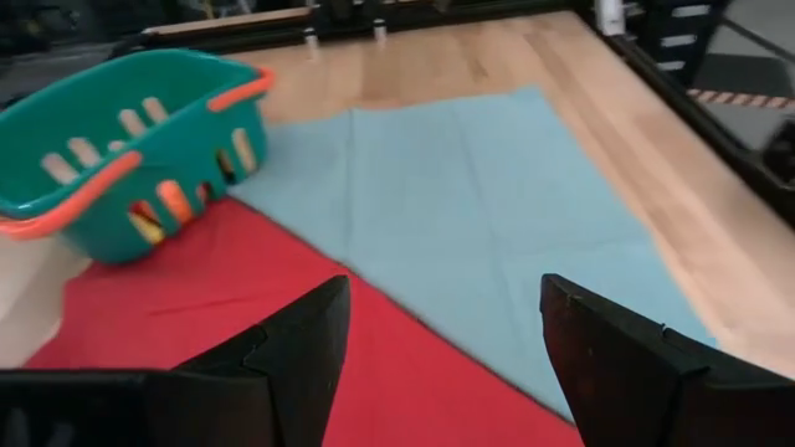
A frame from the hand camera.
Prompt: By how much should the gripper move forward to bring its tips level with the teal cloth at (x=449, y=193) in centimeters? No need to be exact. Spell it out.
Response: twenty-five centimetres

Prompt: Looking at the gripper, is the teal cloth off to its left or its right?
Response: right

